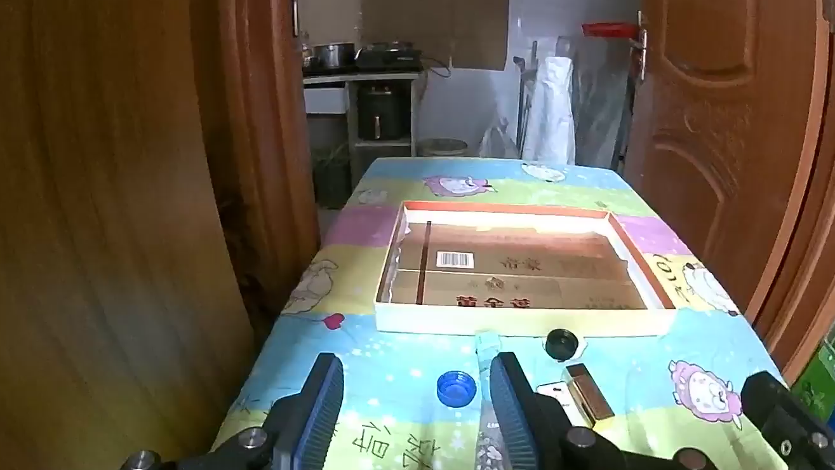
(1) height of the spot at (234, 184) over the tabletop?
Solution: Relative to the tabletop, the height of the spot at (234, 184) is 127 mm.
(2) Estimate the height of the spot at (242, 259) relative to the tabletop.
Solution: The spot at (242, 259) is 53 mm above the tabletop.
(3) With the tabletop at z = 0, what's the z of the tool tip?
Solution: The tool tip's height over the tabletop is 146 mm.
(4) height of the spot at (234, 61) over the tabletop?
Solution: Relative to the tabletop, the height of the spot at (234, 61) is 243 mm.
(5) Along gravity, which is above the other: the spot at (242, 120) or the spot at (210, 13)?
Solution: Of the spot at (242, 120) and the spot at (210, 13), the spot at (210, 13) is higher.
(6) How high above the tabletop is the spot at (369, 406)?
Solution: Measured up from the tabletop, the spot at (369, 406) is at 0 mm.
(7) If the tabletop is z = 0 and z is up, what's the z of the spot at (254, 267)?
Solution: Measured up from the tabletop, the spot at (254, 267) is at 43 mm.
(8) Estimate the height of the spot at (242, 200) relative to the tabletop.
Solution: Relative to the tabletop, the height of the spot at (242, 200) is 110 mm.
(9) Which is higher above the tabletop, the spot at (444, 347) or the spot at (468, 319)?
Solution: Of the spot at (444, 347) and the spot at (468, 319), the spot at (468, 319) is higher.
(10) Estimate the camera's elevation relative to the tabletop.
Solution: The camera is 245 mm above the tabletop.
